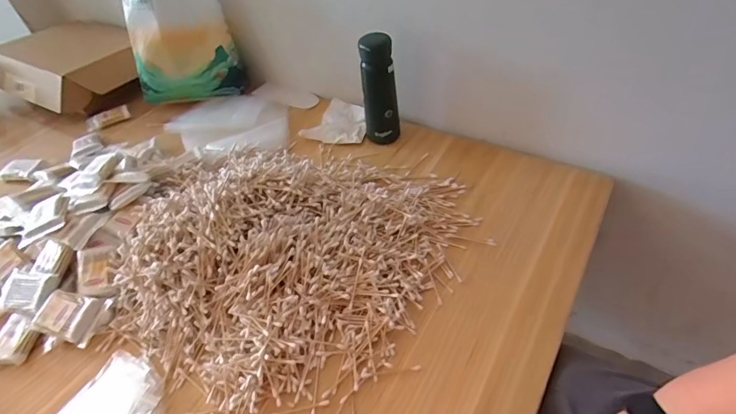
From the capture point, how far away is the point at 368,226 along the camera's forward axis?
58.9 cm

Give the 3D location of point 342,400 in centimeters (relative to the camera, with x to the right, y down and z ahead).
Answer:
(-2.8, 21.6, 46.3)

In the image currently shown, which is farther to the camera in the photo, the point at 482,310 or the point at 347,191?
the point at 347,191

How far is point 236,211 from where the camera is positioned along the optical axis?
1.866 ft

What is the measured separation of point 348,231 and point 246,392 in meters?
0.23

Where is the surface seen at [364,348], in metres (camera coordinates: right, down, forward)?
(-0.005, 0.170, 0.500)

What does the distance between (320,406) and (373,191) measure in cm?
29.7

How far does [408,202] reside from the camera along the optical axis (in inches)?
25.19

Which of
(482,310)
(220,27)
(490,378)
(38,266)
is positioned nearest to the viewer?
(490,378)

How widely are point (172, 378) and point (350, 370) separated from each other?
216mm

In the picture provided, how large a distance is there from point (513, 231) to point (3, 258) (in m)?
0.76

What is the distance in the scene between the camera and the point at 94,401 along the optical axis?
473 millimetres

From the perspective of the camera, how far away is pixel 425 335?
0.51 meters

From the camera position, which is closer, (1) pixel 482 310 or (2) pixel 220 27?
(1) pixel 482 310

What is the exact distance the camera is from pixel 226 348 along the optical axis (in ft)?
1.63

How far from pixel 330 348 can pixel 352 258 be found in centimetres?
11.8

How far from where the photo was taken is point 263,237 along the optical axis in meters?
0.54

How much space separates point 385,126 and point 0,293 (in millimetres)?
624

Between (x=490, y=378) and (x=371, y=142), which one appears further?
(x=371, y=142)

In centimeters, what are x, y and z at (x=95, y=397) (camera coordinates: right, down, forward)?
(-31.3, 21.9, 47.7)

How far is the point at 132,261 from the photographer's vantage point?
0.53 metres

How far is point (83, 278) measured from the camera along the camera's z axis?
0.57 metres

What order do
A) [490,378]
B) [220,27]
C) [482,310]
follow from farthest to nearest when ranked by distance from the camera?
[220,27] > [482,310] > [490,378]
